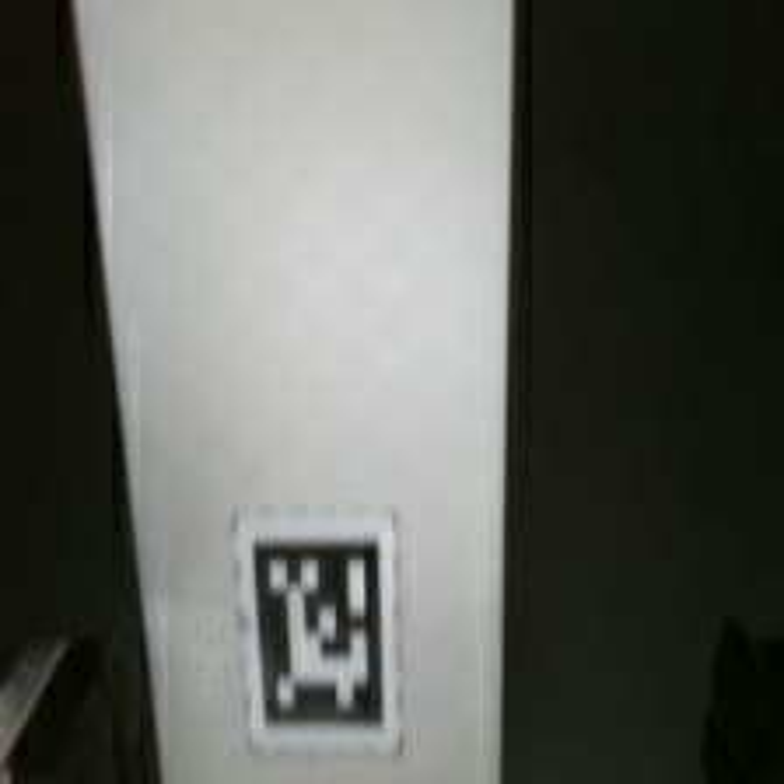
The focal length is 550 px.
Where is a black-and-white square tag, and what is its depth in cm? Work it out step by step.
Pixel: (316, 589)
Edges: (242, 634), (392, 629)
Span in pixels = sqrt((392 - 242)**2 + (634 - 629)**2) = 150 px
True span ~ 2.5 cm
Depth = focal length * true span / span in pixels = 550 * 2.5 / 150 = 9.2 cm
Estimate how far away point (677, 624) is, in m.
0.118
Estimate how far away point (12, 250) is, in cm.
11.3
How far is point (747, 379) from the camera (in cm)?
10.8
